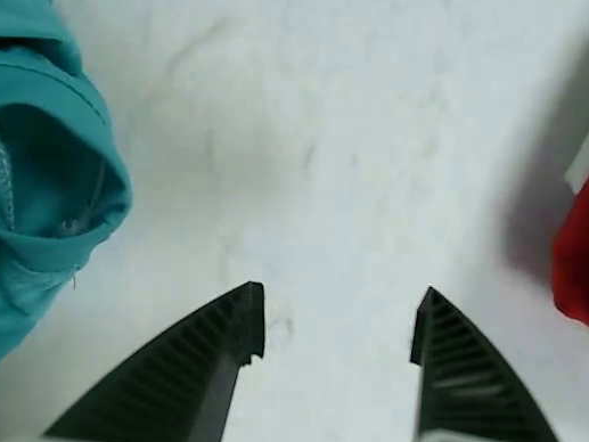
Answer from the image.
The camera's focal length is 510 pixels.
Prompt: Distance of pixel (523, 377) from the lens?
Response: 19.9 cm

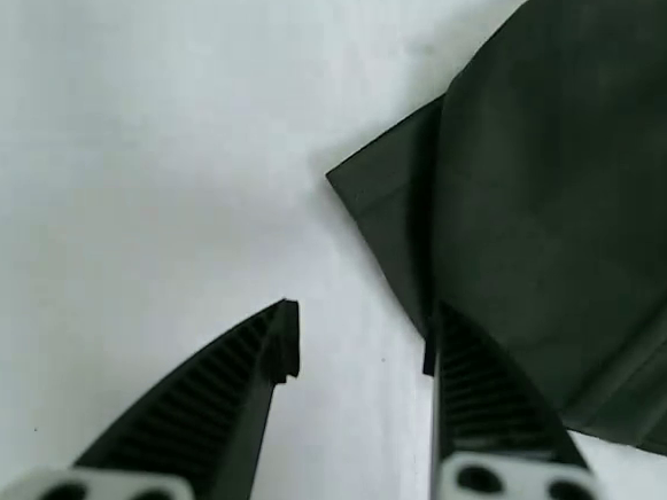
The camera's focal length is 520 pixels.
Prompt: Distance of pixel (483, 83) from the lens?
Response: 15.8 cm

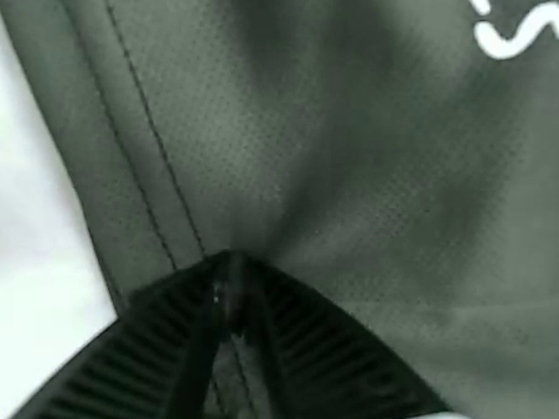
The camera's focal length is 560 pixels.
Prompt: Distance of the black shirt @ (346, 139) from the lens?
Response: 10.7 cm

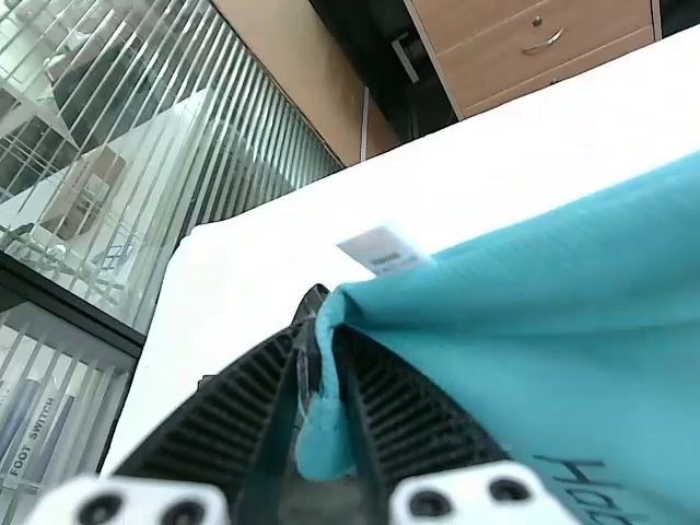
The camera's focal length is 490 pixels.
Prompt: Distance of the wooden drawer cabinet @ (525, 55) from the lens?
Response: 140.3 cm

